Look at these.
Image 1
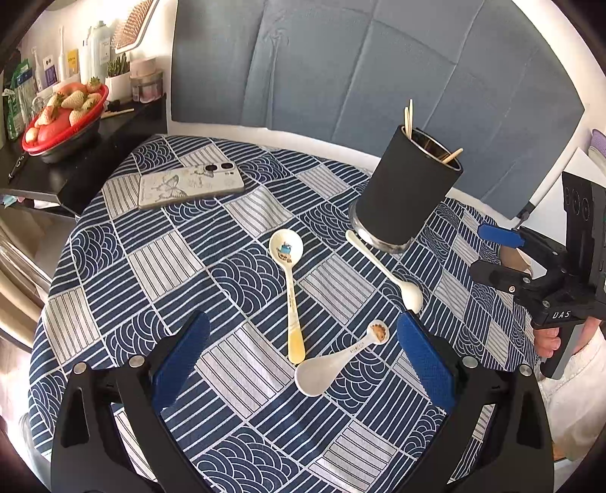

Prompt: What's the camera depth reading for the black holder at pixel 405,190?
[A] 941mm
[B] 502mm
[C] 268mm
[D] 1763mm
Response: [C] 268mm

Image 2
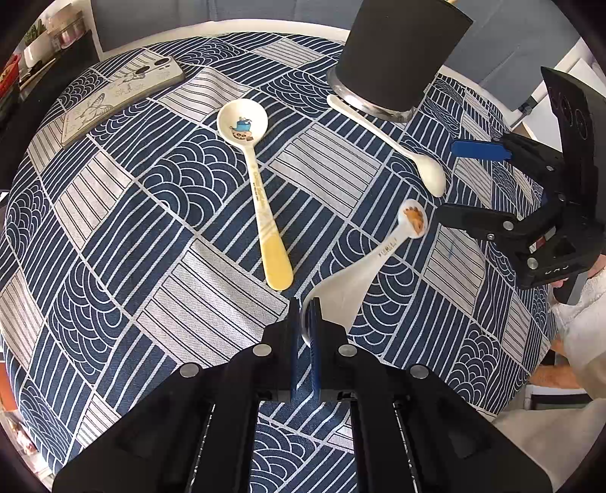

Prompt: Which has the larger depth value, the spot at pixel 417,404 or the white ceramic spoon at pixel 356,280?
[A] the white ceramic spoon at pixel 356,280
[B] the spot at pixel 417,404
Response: [A] the white ceramic spoon at pixel 356,280

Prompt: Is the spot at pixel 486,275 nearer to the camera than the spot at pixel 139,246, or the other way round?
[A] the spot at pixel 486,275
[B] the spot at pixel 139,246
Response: [B] the spot at pixel 139,246

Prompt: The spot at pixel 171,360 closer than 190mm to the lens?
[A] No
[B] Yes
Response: [B] Yes

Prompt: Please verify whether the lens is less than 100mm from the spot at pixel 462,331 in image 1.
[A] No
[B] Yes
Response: [A] No

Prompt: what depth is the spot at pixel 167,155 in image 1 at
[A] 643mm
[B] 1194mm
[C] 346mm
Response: [C] 346mm

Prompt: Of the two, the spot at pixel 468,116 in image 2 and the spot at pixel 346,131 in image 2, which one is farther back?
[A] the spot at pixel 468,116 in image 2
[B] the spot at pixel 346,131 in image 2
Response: [A] the spot at pixel 468,116 in image 2

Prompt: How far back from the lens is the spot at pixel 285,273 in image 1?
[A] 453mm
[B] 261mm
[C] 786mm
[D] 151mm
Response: [B] 261mm

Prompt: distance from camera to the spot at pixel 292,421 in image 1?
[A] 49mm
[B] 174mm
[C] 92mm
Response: [B] 174mm

